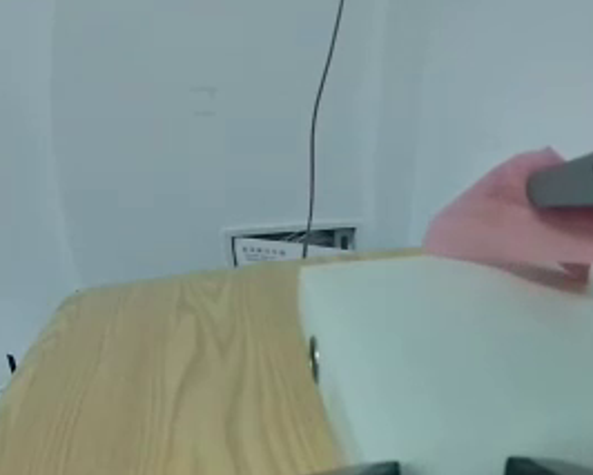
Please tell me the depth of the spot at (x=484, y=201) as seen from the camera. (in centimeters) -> Approximately 23.3 cm.
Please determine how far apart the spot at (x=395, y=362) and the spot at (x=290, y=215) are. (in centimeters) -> approx 67.2 cm
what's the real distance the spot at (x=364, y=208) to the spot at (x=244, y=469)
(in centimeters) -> Looks like 69.8 cm.
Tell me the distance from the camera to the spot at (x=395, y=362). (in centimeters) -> The camera is 13.4 cm from the spot at (x=395, y=362).
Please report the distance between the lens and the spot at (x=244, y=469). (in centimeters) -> 16.8 cm from the camera.
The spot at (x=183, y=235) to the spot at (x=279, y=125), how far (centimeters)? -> About 30.5 cm.
